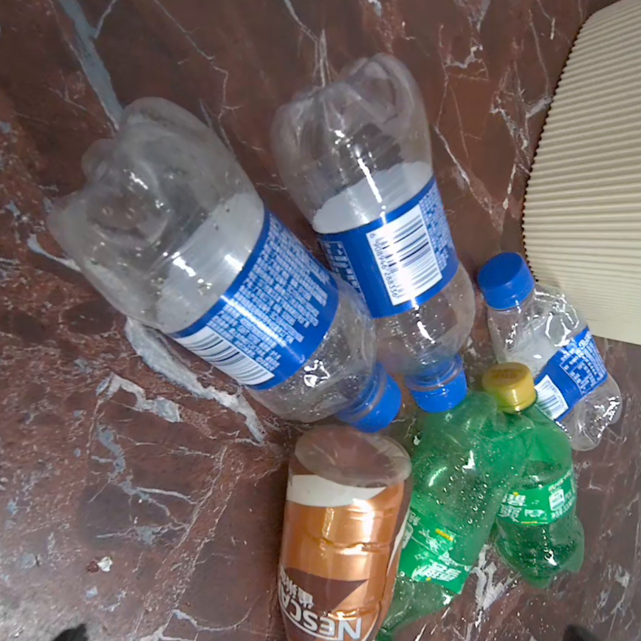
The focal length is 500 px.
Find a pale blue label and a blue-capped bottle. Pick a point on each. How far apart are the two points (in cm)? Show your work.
Pale blue label: pixel (263, 328), depth ≈ 17.0 cm
Blue-capped bottle: pixel (351, 131), depth ≈ 18.1 cm
Offset in the image plane ≈ 7.5 cm
Depth offset = 18.1 - 17.0 = 1.1 cm
Straight-line distance = sqrt(offset in the image plane^2 + depth offset^2) = sqrt(7.5^2 + 1.1^2) = 7.6 cm
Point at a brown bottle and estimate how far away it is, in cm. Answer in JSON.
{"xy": [347, 488], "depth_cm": 20.9}
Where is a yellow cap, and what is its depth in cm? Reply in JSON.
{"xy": [509, 386], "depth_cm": 30.1}
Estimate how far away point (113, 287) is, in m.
0.15
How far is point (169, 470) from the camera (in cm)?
22.0
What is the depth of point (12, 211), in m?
0.17
